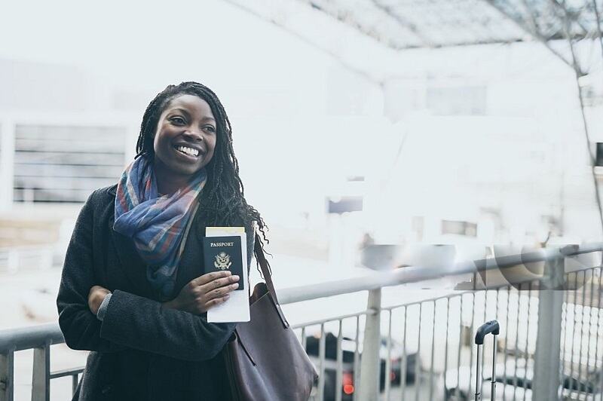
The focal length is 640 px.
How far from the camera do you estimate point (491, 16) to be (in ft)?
29.8

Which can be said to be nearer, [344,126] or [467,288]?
[467,288]

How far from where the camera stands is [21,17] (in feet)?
51.4

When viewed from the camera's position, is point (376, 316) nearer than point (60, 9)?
Yes

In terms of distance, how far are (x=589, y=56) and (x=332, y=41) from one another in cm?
833

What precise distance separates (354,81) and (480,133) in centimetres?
447

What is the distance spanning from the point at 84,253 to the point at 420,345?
1391mm

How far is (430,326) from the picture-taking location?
2.59 metres

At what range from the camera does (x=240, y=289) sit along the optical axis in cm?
133

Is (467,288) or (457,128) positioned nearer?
(467,288)

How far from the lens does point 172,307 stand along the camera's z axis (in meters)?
1.27

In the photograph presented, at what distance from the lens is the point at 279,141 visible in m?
16.1

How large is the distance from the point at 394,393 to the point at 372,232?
11541 millimetres

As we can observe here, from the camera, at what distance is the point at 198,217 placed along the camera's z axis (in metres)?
1.35

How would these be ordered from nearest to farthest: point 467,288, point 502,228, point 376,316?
point 376,316 → point 467,288 → point 502,228

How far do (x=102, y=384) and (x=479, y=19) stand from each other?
8861 mm

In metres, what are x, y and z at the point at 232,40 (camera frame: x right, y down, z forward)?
(-1.17, -2.72, 10.94)

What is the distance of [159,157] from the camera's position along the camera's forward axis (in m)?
1.35

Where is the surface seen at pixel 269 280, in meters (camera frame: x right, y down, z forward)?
(-0.07, 0.18, 1.42)

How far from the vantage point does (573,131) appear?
758cm

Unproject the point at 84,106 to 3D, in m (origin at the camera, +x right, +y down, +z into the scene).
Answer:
(-6.90, -2.98, 20.42)

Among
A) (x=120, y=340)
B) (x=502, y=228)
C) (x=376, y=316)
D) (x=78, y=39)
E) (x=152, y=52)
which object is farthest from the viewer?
(x=78, y=39)

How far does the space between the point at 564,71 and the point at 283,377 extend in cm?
662
